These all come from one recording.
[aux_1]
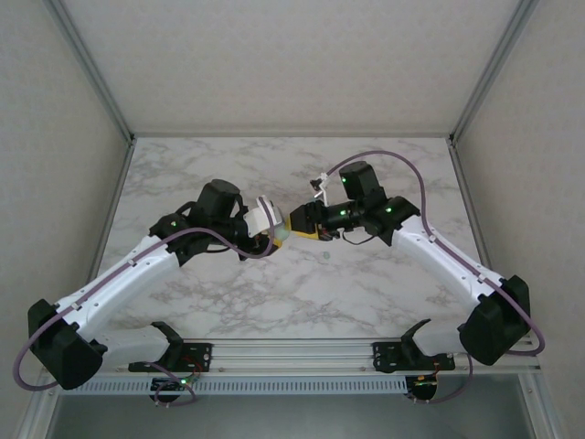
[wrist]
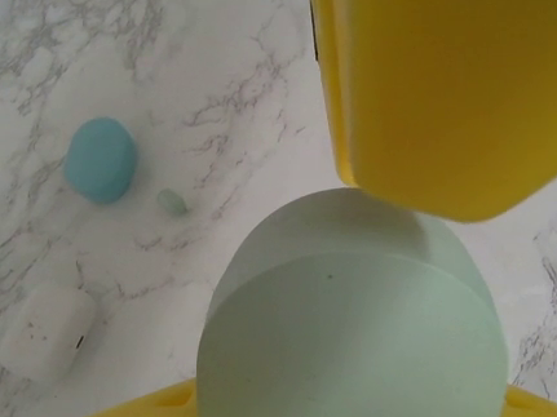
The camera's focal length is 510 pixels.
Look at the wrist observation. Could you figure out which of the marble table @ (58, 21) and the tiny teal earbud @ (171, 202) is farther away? marble table
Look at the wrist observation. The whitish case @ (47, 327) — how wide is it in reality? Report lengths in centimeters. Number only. 4.2
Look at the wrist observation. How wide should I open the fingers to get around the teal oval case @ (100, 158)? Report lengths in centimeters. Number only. 4.7
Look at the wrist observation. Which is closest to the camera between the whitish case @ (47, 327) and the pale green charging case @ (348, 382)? pale green charging case
